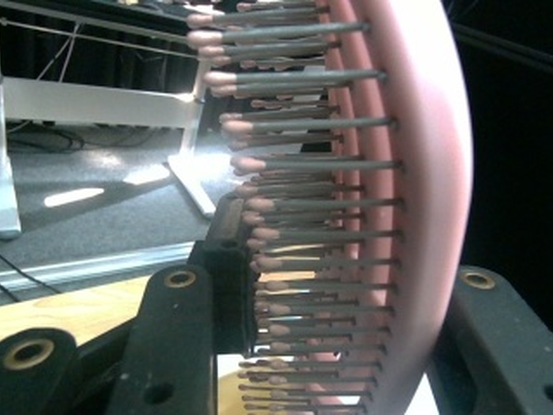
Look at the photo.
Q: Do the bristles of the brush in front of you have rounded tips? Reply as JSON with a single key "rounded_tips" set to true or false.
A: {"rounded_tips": true}
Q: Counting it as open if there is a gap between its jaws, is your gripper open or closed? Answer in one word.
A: Open
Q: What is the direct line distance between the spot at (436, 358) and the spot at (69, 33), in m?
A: 1.776 m
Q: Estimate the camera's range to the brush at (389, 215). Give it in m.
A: 0.065 m
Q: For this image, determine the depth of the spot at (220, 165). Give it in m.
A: 2.039 m
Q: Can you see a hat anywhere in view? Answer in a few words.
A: No, there's no hat.
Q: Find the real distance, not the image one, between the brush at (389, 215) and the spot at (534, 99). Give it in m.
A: 1.190 m
